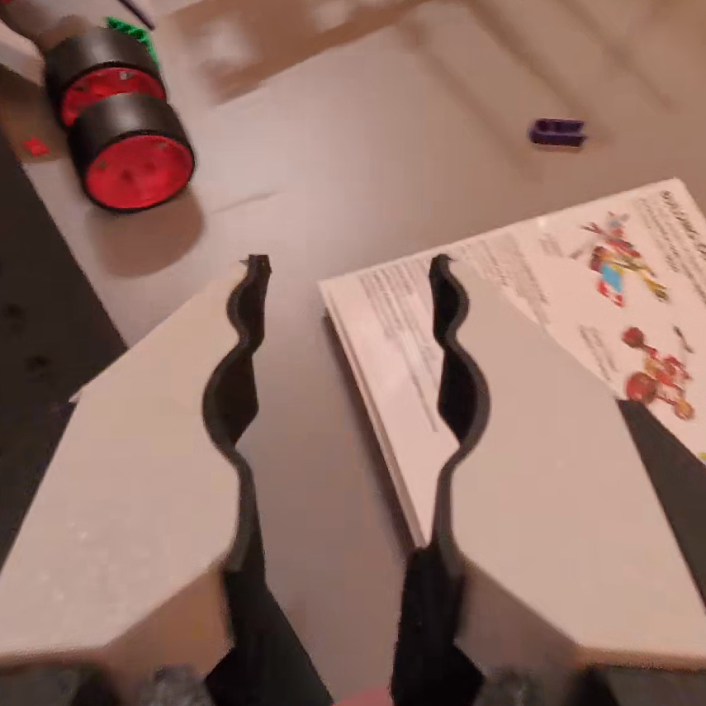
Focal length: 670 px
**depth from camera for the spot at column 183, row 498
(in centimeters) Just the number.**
7.8

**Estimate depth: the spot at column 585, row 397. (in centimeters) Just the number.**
9.4

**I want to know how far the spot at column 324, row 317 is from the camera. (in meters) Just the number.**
0.247

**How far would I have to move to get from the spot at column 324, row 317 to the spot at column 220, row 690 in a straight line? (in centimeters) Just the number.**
12.6

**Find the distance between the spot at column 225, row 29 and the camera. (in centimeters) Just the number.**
30.2

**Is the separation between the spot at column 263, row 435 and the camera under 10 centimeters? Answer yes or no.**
No

